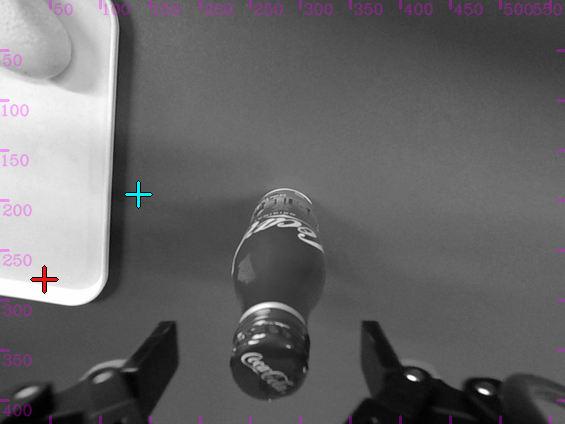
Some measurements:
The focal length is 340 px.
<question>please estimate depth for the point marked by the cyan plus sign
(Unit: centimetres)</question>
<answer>28.5 cm</answer>
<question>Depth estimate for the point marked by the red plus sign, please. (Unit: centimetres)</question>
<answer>30.5 cm</answer>
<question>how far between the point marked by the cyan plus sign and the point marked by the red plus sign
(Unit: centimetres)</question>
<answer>12.3 cm</answer>
